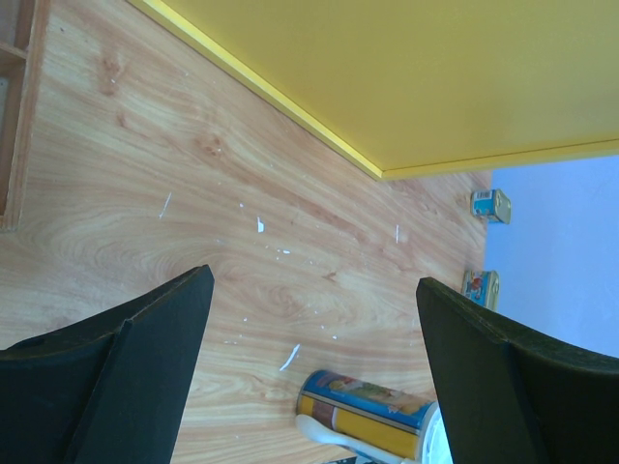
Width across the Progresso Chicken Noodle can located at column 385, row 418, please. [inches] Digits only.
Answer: 2.1
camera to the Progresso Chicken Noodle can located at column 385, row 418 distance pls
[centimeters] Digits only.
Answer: 32.2
